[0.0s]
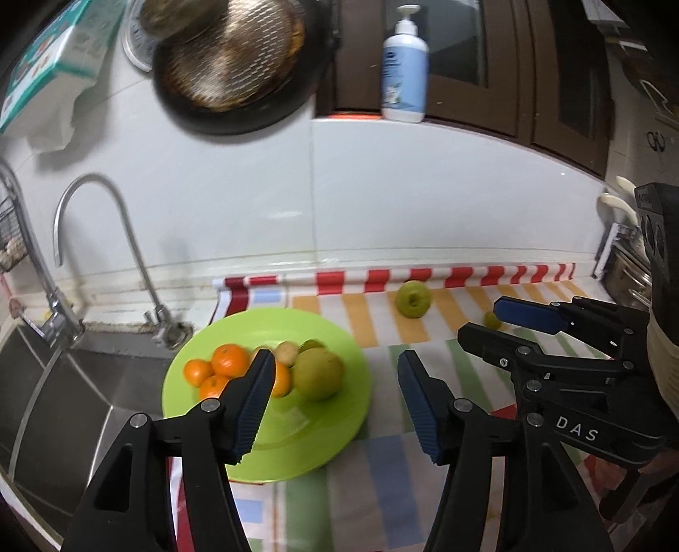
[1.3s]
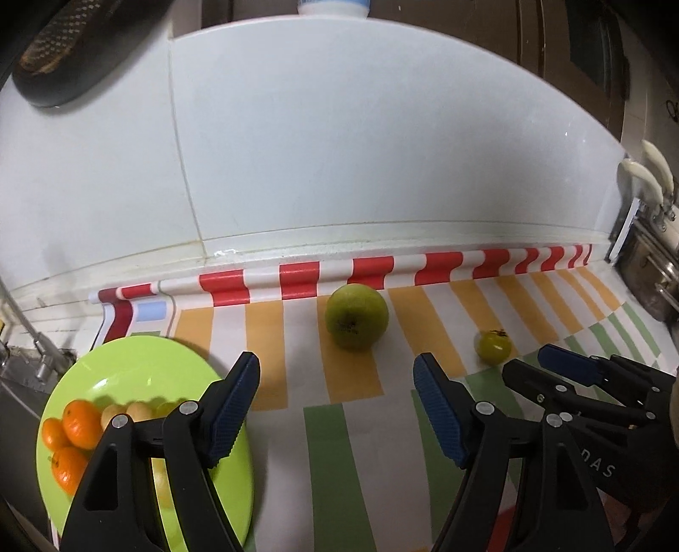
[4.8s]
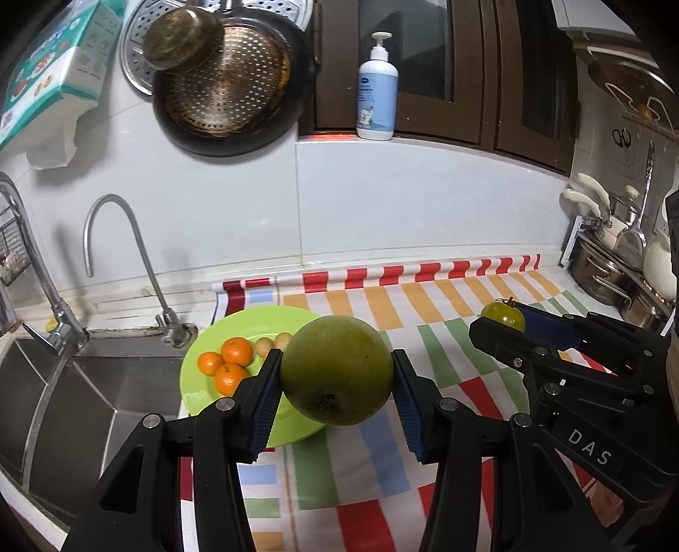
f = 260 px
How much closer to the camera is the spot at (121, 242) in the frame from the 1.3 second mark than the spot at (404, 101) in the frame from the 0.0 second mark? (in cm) 7.1
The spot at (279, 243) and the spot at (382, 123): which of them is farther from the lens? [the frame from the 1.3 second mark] spot at (279, 243)
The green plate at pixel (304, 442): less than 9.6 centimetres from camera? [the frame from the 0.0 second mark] No.
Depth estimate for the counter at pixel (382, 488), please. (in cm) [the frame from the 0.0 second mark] 16.8
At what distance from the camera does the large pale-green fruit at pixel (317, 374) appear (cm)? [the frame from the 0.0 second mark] 22.1
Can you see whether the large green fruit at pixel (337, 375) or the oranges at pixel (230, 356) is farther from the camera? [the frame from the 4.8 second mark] oranges
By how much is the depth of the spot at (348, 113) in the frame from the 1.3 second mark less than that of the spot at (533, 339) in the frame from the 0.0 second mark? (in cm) 13.3
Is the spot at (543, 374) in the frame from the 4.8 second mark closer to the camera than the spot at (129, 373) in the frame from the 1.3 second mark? Yes.
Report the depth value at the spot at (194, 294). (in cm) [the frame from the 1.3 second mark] 22.6
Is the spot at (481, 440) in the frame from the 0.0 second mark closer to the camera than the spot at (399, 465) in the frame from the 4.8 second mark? Yes.
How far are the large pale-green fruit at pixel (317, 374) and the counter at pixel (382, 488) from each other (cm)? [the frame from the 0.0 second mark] 11.9
